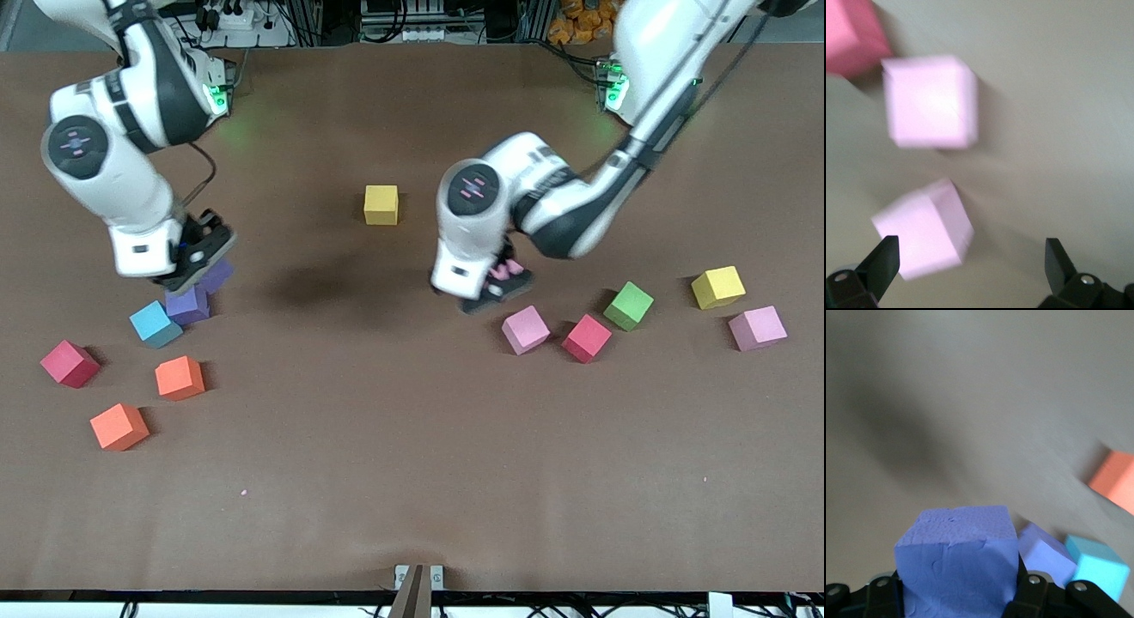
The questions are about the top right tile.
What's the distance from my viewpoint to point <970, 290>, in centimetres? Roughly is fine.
29cm.
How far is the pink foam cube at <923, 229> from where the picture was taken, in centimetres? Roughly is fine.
22cm.
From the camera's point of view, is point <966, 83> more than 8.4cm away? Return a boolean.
True
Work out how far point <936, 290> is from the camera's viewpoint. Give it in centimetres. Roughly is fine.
30cm.
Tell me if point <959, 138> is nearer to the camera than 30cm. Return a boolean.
True
